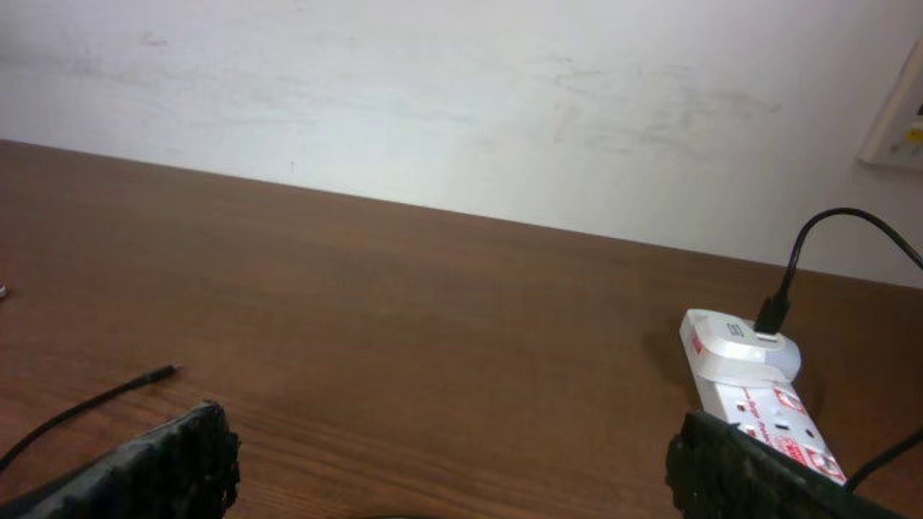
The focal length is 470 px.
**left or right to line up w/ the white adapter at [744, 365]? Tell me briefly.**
Right, I think.

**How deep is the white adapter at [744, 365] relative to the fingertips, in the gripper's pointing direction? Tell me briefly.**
Still 19.6 centimeters.

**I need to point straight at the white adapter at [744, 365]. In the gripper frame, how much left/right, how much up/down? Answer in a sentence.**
Shift 20.1 centimeters right and 13.3 centimeters down.

